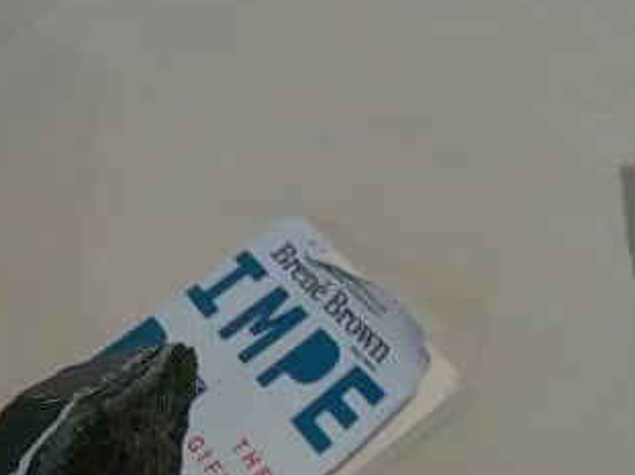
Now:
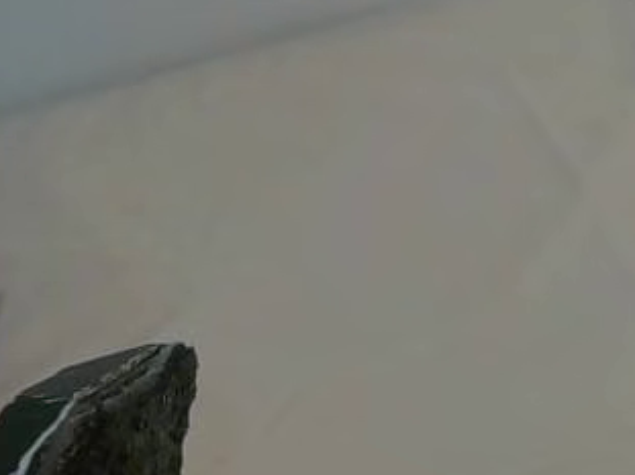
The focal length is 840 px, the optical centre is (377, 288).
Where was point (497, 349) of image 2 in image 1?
[354, 27]
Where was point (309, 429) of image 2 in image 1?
[176, 95]
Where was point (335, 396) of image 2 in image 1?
[202, 68]
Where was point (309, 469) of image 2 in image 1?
[173, 127]
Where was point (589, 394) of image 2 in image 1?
[431, 62]
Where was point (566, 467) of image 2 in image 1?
[402, 120]
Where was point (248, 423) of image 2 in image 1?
[120, 91]
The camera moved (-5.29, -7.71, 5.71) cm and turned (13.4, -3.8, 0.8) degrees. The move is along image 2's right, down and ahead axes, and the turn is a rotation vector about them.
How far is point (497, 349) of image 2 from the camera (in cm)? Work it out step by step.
Same point in image 1: (354, 27)
Lens distortion: small
Without the rotation = (354, 27) rotated by (-13.4, 3.8, -0.8) degrees = (408, 231)
Parallax in y = 231 − 349 = -118 px
Pixels from centre = 231 − 288 = -57 px
Depth = (focal length × move down − pixels from centre × move ahead) / parallax = (840 × (-7.71) − (-57) × 5.71) / (-118) = (-6476.4 − (-325.47)) / (-118) = -6150.93 / (-118) = 52.1 cm
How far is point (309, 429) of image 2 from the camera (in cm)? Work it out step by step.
Same point in image 1: (176, 95)
Lens distortion: small
Without the rotation = (176, 95) rotated by (-13.4, 3.8, -0.8) degrees = (237, 298)
Parallax in y = 298 − 429 = -131 px
Pixels from centre = 298 − 288 = 10 px
Depth = (focal length × move down − pixels from centre × move ahead) / parallax = (840 × (-7.71) − 10 × 5.71) / (-131) = (-6476.4 − 57.1) / (-131) = -6533.5 / (-131) = 49.9 cm
